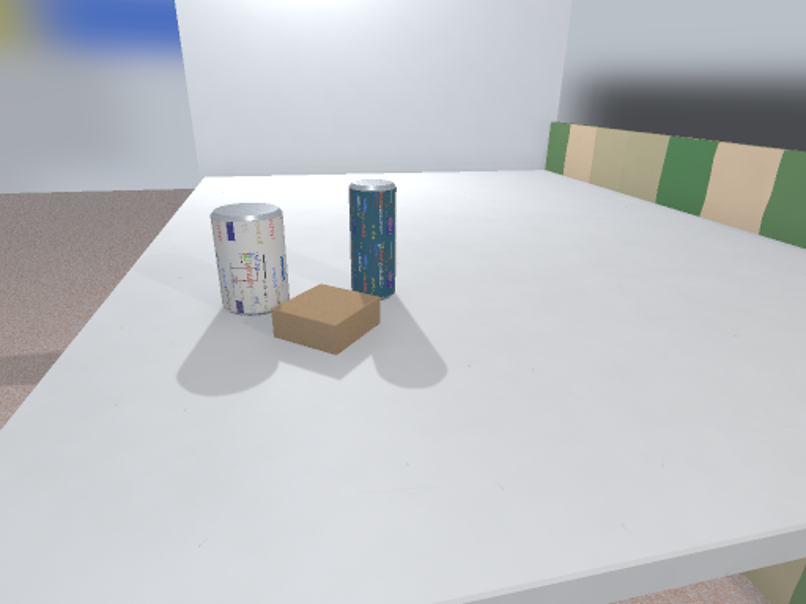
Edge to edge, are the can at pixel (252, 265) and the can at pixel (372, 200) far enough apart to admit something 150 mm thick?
no
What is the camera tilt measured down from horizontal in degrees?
23
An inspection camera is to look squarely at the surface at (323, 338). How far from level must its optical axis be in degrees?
0
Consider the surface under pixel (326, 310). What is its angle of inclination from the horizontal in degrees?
0
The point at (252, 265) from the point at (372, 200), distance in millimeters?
143
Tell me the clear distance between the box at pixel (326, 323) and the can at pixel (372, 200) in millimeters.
42
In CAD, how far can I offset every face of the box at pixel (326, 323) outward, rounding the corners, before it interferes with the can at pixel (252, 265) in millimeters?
37
